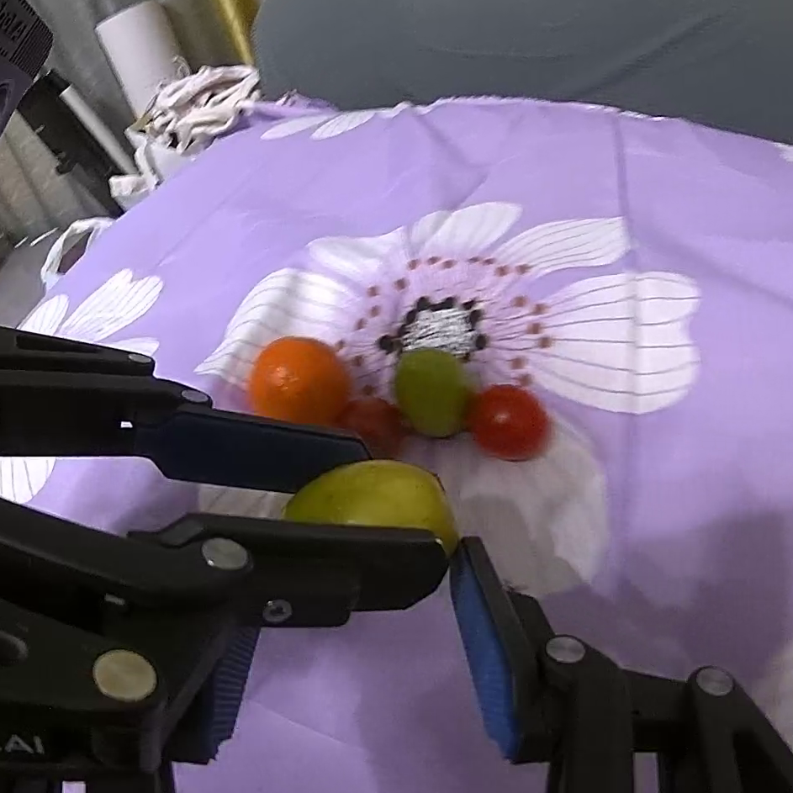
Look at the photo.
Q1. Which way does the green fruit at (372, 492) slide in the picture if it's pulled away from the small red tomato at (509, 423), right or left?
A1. Left.

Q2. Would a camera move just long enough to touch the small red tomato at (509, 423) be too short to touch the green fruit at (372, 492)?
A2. No.

